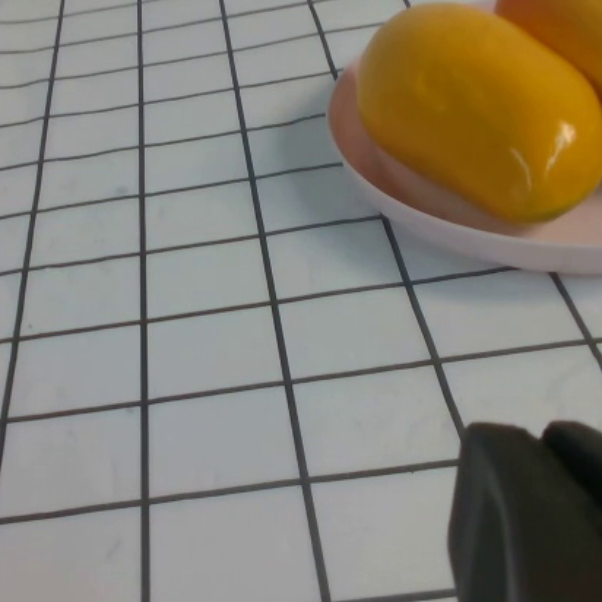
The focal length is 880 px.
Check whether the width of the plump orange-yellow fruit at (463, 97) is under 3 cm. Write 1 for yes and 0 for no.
0
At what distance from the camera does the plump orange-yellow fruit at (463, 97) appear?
30.2 cm.
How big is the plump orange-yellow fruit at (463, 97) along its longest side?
10.1 cm.
